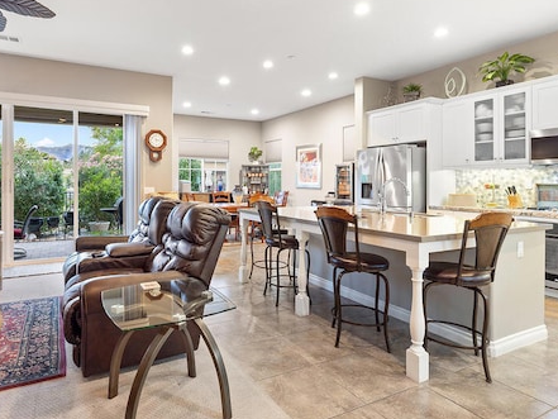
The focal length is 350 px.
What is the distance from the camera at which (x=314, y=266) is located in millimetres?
4564

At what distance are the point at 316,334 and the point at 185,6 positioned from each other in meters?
3.55

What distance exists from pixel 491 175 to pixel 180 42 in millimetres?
4832

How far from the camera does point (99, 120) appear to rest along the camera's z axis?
5.67 m

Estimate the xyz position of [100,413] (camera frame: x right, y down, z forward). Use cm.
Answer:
(-98, 111, 189)

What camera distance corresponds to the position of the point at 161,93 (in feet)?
19.4

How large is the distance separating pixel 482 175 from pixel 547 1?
239 centimetres

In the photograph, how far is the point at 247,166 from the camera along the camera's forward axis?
34.0ft

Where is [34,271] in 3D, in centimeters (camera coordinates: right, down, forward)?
(-349, 89, 469)

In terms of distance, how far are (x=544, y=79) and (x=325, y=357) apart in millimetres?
4281

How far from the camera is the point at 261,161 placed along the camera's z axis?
34.5ft

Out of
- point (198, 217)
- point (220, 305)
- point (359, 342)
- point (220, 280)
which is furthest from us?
point (220, 280)

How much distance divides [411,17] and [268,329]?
12.3ft

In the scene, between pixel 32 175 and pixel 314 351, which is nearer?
pixel 314 351

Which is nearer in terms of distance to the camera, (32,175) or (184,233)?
(184,233)

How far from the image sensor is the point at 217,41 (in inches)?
182

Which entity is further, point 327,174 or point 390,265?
point 327,174

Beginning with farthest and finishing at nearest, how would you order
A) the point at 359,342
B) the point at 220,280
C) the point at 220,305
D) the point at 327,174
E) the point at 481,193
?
1. the point at 327,174
2. the point at 481,193
3. the point at 220,280
4. the point at 359,342
5. the point at 220,305

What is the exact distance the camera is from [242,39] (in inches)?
183

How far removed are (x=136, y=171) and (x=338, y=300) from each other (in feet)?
14.2

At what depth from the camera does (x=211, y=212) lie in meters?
2.56

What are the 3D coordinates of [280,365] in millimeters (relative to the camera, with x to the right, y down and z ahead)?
(-10, 1078, 2559)

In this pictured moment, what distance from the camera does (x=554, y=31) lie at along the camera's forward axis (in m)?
4.77
